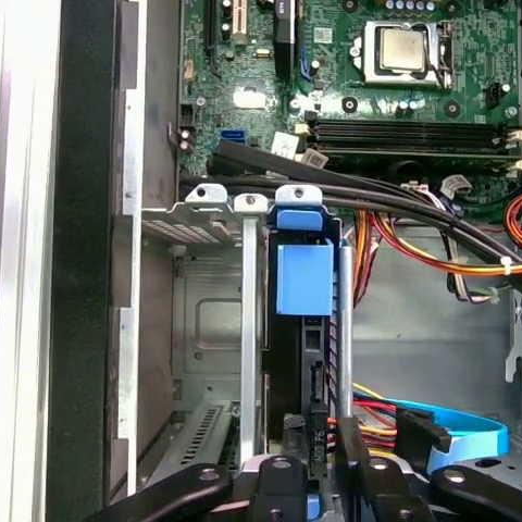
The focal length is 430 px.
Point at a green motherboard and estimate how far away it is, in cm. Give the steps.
Pixel: (235, 95)
Endpoints: (181, 87), (518, 87)
Size in pixels = 518 − 181 = 337 px
Physical size ≈ 24.4 cm
Distance = focal length × physical size ÷ size in pixels = 430 × 24.4 ÷ 337 = 31.1 cm
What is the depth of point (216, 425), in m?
0.254
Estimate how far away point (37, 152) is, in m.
0.313
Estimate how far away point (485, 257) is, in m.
0.238
